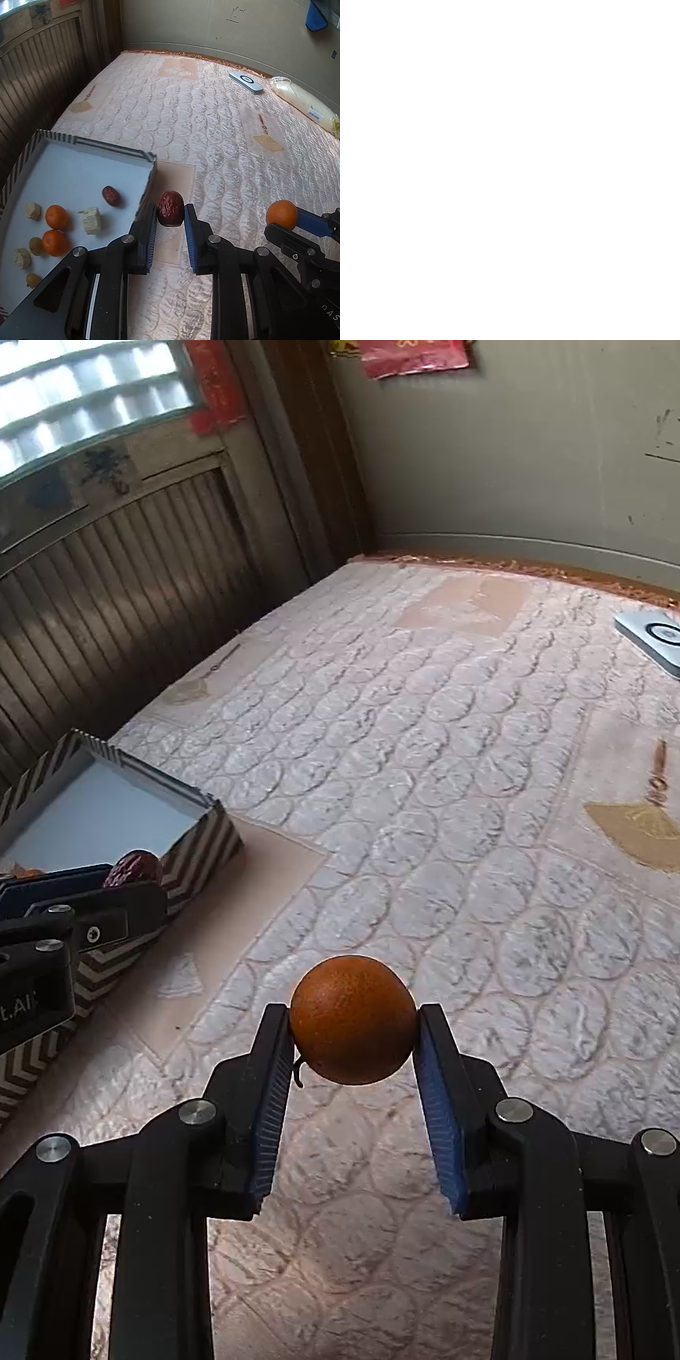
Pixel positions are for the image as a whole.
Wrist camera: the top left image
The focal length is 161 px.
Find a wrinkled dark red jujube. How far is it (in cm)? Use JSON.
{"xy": [171, 212], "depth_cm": 11.5}
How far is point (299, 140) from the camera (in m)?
0.28
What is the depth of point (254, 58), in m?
0.53
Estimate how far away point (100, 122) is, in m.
0.26
